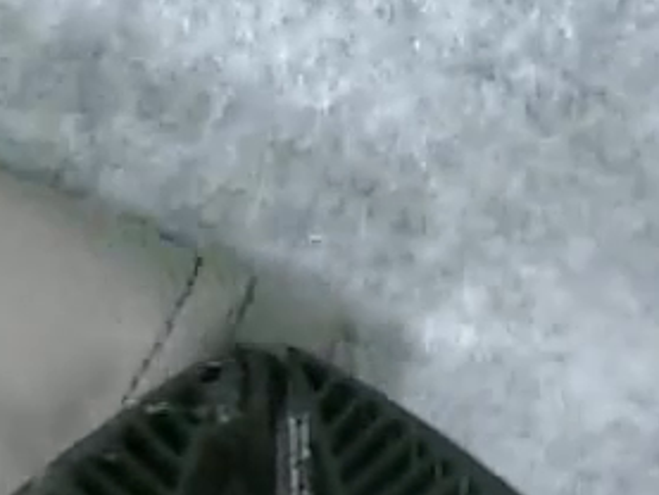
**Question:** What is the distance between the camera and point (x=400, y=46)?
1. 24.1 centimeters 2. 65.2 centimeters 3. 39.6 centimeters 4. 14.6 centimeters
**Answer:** 4. 14.6 centimeters

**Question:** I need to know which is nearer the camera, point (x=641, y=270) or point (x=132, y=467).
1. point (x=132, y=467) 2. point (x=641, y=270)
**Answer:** 1. point (x=132, y=467)

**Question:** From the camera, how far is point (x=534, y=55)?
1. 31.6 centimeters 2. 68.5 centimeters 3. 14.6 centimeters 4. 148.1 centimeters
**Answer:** 3. 14.6 centimeters

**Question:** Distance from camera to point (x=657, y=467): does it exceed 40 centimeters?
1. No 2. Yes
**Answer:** 1. No

